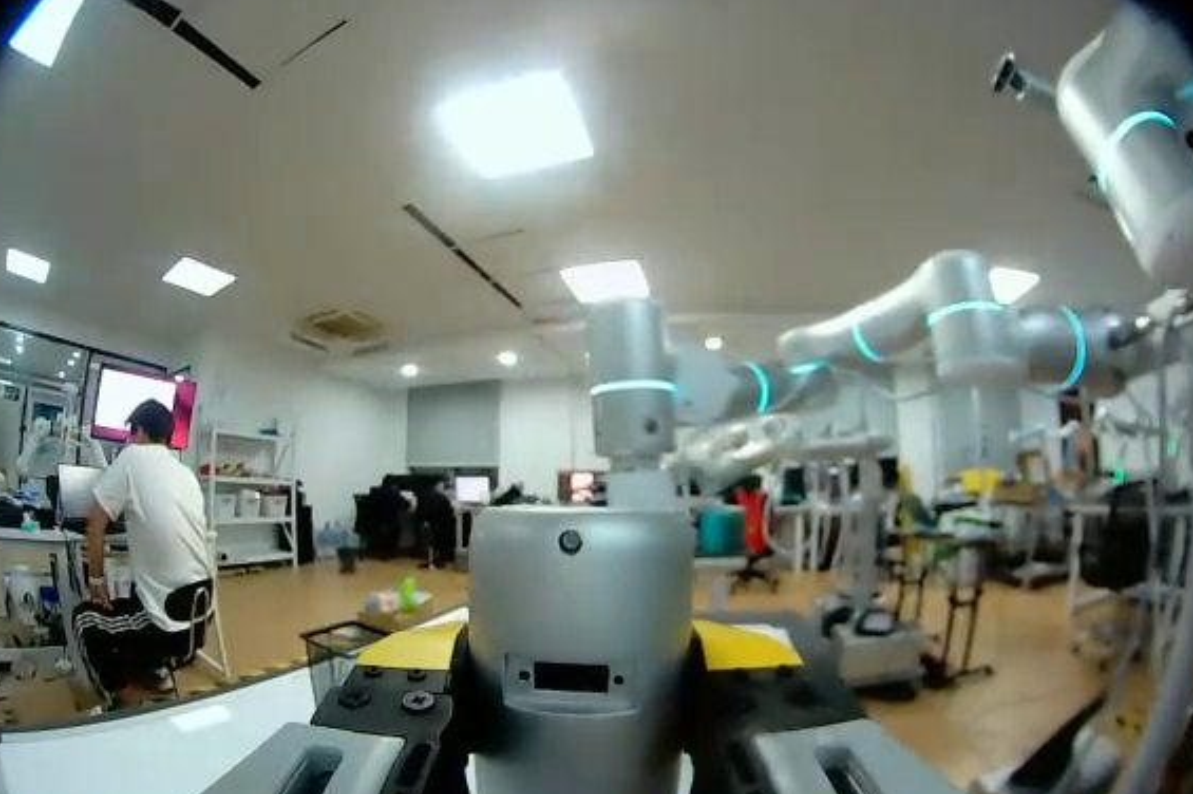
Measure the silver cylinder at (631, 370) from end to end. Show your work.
Actual size ≈ 18.9 cm
Endpoints: (628, 300), (635, 464)
Size in the image = sqrt((635 - 628)^2 + (464 - 300)^2) = 164 px
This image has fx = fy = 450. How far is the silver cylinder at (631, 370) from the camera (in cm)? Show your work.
Distance from the camera = focal length * actual size / size in the image = 450 * 18.9 / 164 = 51.9 cm
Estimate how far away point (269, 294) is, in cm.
306.1
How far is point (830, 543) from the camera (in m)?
4.268
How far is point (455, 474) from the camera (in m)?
5.684
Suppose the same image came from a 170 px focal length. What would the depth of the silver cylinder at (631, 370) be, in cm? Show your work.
Distance from the camera = focal length * actual size / size in the image = 170 * 18.9 / 164 = 19.6 cm
